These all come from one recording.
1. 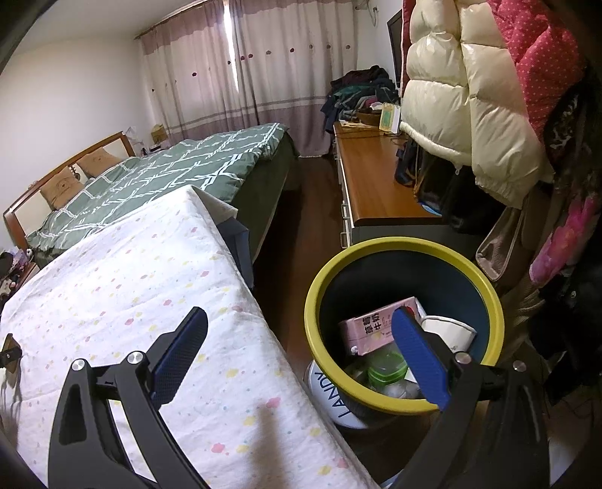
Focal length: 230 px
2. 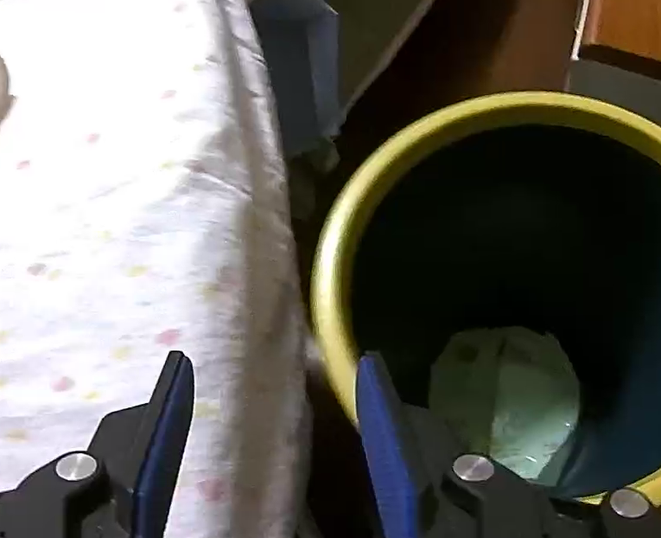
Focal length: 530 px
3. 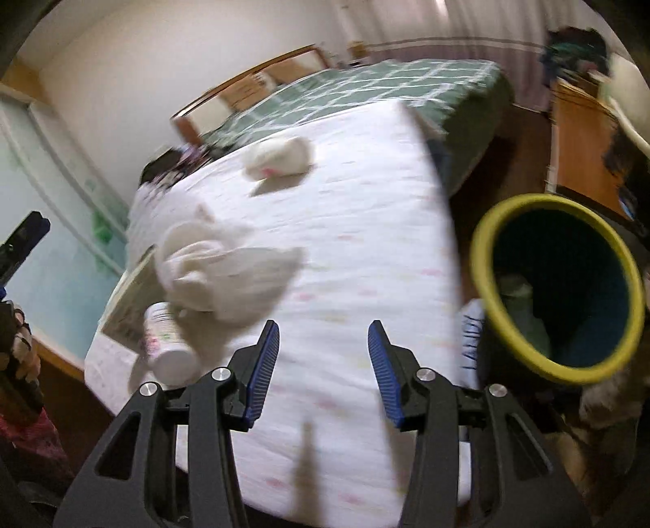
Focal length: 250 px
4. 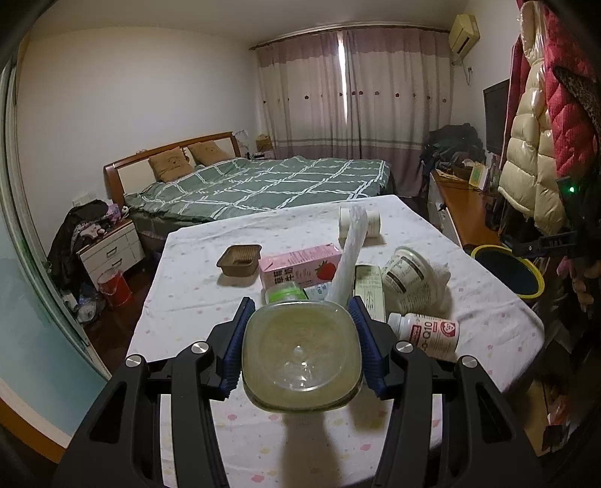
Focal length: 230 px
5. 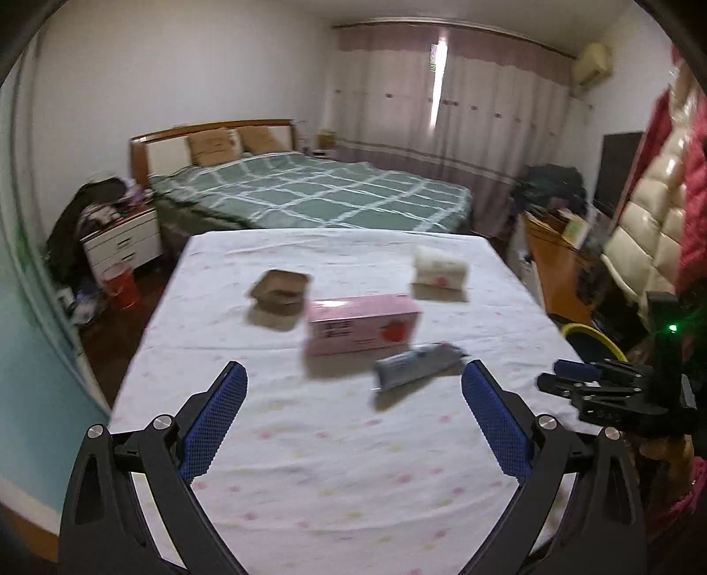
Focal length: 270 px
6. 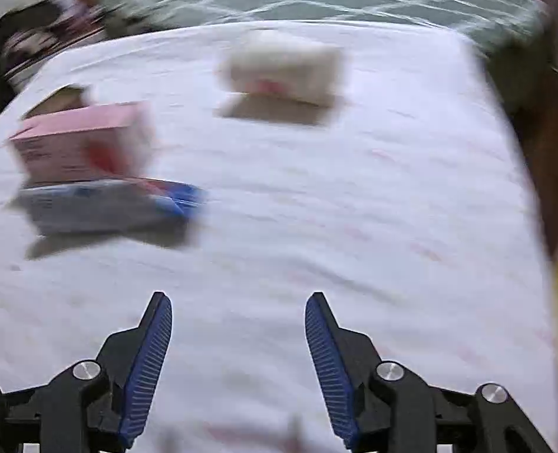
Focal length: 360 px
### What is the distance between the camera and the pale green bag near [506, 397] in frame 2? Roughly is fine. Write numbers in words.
Forty-one centimetres

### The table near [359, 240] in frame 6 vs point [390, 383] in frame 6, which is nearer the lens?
Point [390, 383] in frame 6

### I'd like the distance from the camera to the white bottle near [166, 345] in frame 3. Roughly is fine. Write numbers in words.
Seventeen centimetres

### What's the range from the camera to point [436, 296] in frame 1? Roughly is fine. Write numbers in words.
Thirty centimetres

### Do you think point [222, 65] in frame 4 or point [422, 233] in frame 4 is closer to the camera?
Point [422, 233] in frame 4

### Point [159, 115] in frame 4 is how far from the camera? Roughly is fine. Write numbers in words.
One hundred ninety-two centimetres

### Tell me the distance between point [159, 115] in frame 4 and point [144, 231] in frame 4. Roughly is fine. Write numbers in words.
One hundred forty centimetres

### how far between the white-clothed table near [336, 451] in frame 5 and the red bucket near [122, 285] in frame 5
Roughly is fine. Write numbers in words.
One hundred seventy-three centimetres

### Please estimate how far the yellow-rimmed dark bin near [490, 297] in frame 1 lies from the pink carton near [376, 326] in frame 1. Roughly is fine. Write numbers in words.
Sixteen centimetres

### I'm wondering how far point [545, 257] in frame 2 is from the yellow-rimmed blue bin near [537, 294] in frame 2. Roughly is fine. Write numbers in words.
Four centimetres

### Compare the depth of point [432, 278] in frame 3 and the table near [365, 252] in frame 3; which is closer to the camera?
Point [432, 278] in frame 3

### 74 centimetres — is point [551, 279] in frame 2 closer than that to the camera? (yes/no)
Yes

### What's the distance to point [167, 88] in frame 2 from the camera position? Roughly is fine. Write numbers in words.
Twenty-eight centimetres

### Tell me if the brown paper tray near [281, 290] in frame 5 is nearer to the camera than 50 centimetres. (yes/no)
Yes

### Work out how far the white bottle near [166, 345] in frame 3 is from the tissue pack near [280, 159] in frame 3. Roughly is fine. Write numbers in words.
Twenty-seven centimetres

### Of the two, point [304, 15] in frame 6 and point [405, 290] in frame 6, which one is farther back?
Point [304, 15] in frame 6

